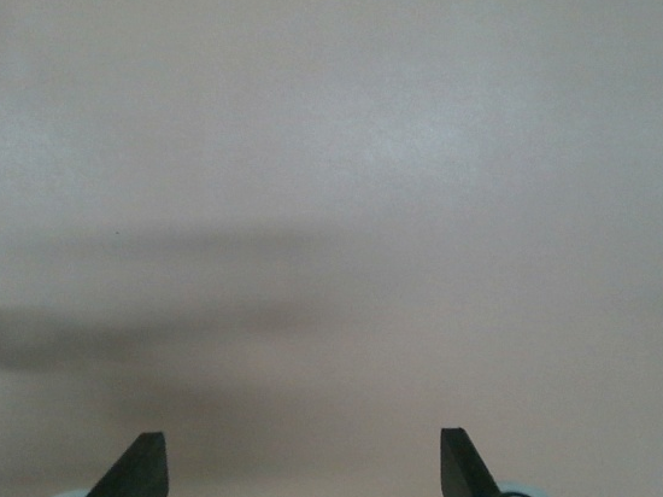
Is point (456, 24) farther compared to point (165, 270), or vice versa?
point (165, 270)

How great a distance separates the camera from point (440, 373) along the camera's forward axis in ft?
1.990

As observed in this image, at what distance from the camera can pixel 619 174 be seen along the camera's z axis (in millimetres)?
569

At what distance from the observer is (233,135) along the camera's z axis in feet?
1.855

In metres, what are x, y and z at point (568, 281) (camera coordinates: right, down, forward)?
(0.303, 0.042, 0.588)

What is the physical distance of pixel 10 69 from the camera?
0.555m

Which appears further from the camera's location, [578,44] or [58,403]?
[58,403]

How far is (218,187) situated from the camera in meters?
0.574

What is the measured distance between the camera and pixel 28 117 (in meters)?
0.563

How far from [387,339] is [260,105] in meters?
0.330

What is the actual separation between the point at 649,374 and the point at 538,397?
0.493 ft

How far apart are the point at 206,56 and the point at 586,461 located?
0.722 meters

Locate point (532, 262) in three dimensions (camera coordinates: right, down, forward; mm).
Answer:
(254, 18, 585)

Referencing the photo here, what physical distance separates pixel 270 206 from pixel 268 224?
0.89 inches

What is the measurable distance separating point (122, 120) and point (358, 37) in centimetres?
29.6

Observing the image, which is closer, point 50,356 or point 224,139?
point 224,139

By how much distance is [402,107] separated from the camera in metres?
0.559

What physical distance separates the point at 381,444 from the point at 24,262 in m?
0.519

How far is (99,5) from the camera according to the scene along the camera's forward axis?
21.45 inches

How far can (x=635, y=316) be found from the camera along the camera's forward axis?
23.39 inches

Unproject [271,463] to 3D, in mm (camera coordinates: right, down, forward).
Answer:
(-82, 294, 625)
